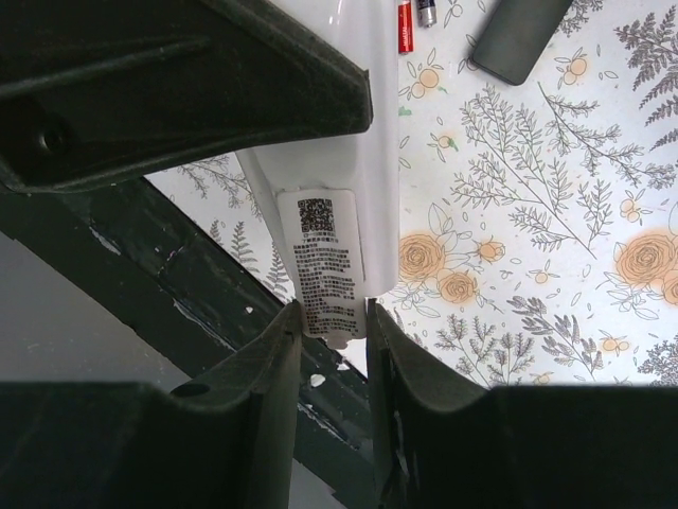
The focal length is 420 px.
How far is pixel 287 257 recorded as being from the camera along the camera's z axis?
140 millimetres

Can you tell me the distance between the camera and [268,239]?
1.068 feet

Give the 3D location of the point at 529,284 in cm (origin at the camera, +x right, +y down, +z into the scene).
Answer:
(14.9, 2.0, 32.5)

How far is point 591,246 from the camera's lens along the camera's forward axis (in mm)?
310

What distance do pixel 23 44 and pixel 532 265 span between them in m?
0.321

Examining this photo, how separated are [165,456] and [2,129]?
0.083 meters

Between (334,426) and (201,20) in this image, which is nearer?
(201,20)

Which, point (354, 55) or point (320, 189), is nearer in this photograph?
point (354, 55)

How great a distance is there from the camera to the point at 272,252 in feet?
1.082

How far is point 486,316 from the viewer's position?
0.339 meters

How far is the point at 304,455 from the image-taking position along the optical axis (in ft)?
1.361

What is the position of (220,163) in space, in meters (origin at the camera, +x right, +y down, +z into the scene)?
(-0.087, -0.070, 0.306)

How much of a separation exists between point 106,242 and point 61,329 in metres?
0.108

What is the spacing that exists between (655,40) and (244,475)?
33.1 centimetres

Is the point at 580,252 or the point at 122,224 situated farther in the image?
the point at 122,224

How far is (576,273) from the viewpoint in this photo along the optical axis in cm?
31.9

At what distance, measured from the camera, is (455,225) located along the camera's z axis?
311 millimetres
